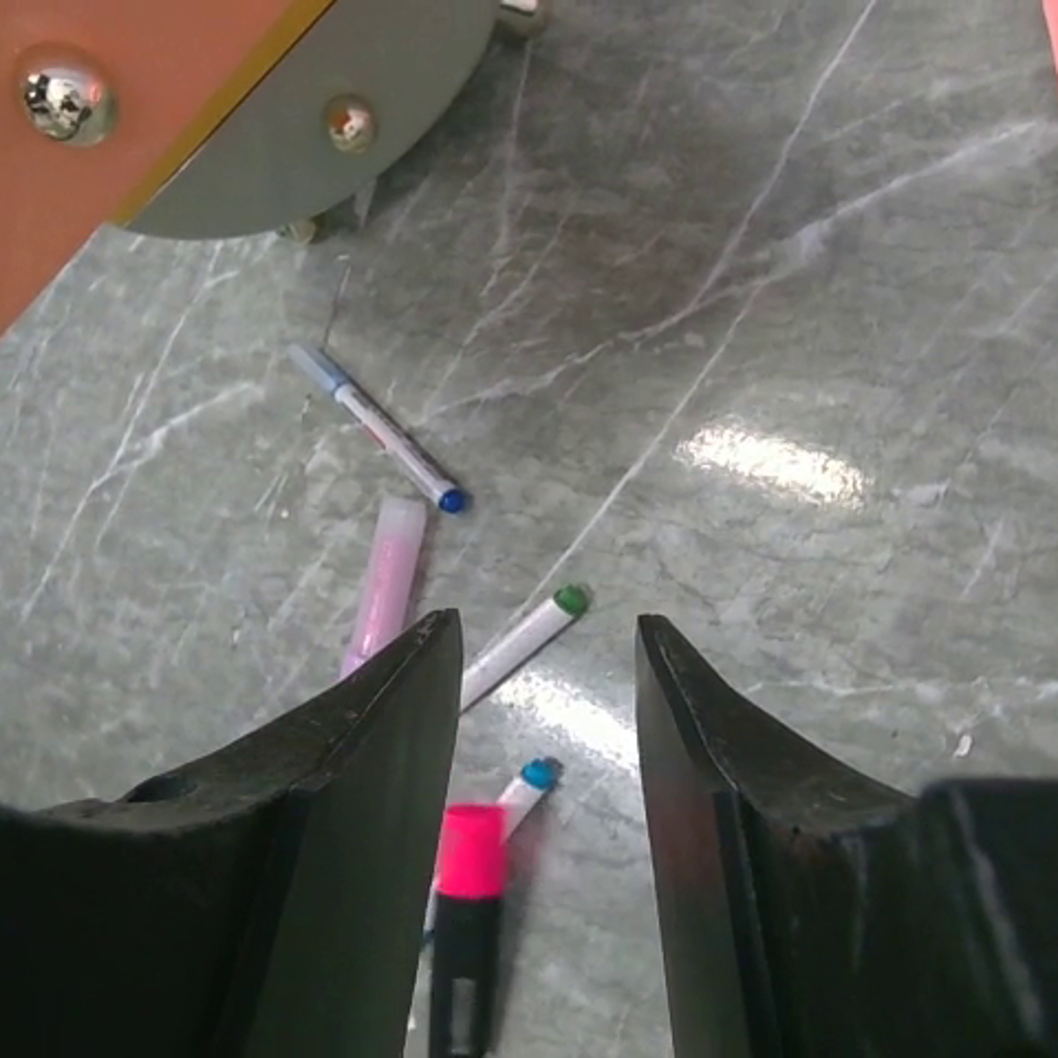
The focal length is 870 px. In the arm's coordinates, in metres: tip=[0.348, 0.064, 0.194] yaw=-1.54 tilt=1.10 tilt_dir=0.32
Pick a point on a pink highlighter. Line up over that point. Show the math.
Pink highlighter: pixel (384, 607)
Where the gripper would land: (822, 643)
Gap right in the picture ≈ -0.191 m
Gap up in the picture ≈ 0.017 m
Picture right, in the arm's axes = (cos(yaw), sin(yaw)) = (cos(-1.54), sin(-1.54)) = (0.031, -1.000)
Picture up, in the arm's axes = (-sin(yaw), cos(yaw)) = (1.000, 0.031)
Move = gap right * picture right + gap up * picture up = -0.191 * (0.031, -1.000) + 0.017 * (1.000, 0.031) = (0.011, 0.192) m
New position = tip + move = (0.348, 0.064) + (0.011, 0.192) = (0.359, 0.256) m
Distance to move = sqrt(0.011^2 + 0.192^2) = 0.192 m
Lined up to begin with (within 0.02 m)? 0.192 >= 0.02, so no
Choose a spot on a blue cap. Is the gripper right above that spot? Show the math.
Blue cap: pixel (541, 772)
Where the gripper would land: (822, 643)
Gap right in the picture ≈ -0.113 m
Gap up in the picture ≈ -0.051 m
Picture right, in the arm's axes = (cos(yaw), sin(yaw)) = (cos(-1.54), sin(-1.54)) = (0.031, -1.000)
Picture up, in the arm's axes = (-sin(yaw), cos(yaw)) = (1.000, 0.031)
Move = gap right * picture right + gap up * picture up = -0.113 * (0.031, -1.000) + (-0.051) * (1.000, 0.031) = (-0.055, 0.111) m
New position = tip + move = (0.348, 0.064) + (-0.055, 0.111) = (0.293, 0.175) m
Distance to move = sqrt((-0.055)^2 + 0.111^2) = 0.124 m
Lined up (within 0.02 m)? 0.124 >= 0.02, so no
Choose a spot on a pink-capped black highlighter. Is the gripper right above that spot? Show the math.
Pink-capped black highlighter: pixel (472, 832)
Where the gripper would land: (822, 643)
Gap right in the picture ≈ -0.129 m
Gap up in the picture ≈ -0.072 m
Picture right, in the arm's axes = (cos(yaw), sin(yaw)) = (cos(-1.54), sin(-1.54)) = (0.031, -1.000)
Picture up, in the arm's axes = (-sin(yaw), cos(yaw)) = (1.000, 0.031)
Move = gap right * picture right + gap up * picture up = -0.129 * (0.031, -1.000) + (-0.072) * (1.000, 0.031) = (-0.076, 0.127) m
New position = tip + move = (0.348, 0.064) + (-0.076, 0.127) = (0.272, 0.191) m
Distance to move = sqrt((-0.076)^2 + 0.127^2) = 0.148 m
Lined up (within 0.02 m)? 0.148 >= 0.02, so no
